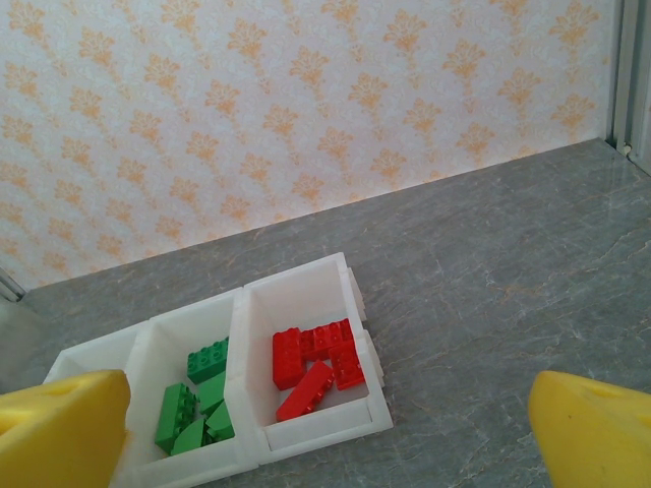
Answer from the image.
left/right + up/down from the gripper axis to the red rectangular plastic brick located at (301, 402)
left 0.026 m, down 0.218 m

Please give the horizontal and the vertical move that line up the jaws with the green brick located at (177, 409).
left 0.156 m, down 0.259 m

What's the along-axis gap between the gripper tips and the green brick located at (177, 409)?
0.219 m

